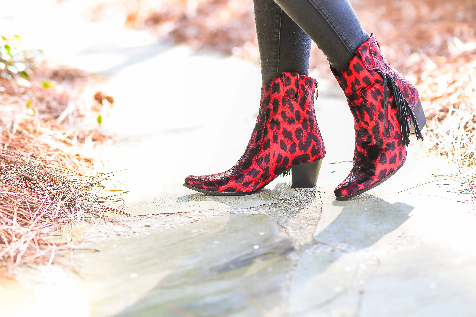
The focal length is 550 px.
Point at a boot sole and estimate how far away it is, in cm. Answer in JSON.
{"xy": [297, 180], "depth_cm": 99.2}
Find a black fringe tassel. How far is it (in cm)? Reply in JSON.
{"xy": [401, 110], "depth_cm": 91.7}
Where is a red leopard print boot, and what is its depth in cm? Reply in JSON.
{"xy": [378, 119], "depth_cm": 91.4}
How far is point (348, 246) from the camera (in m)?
0.800
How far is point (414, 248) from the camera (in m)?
0.790
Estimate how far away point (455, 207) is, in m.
0.890
